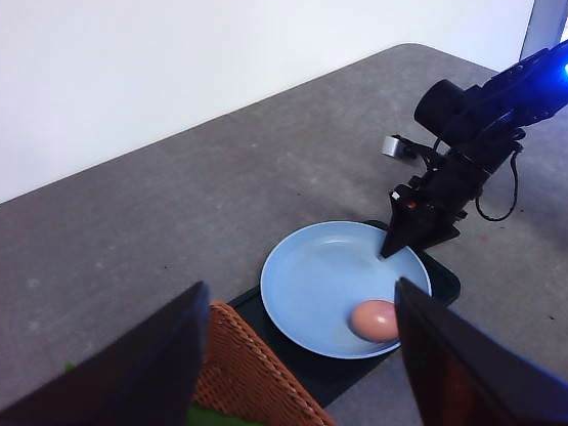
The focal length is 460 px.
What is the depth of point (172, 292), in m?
0.591
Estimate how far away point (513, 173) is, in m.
0.775
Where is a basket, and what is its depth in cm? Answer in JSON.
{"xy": [247, 384], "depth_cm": 46.4}
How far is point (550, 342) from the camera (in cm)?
52.7
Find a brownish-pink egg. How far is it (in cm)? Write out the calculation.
Pixel: (374, 324)
Endpoints: (374, 300), (374, 341)
Apparent size = 341 - 300 = 41 px
Actual size ≈ 4.4 cm
Depth = focal length * actual size / apparent size = 460 * 4.4 / 41 = 49.4 cm
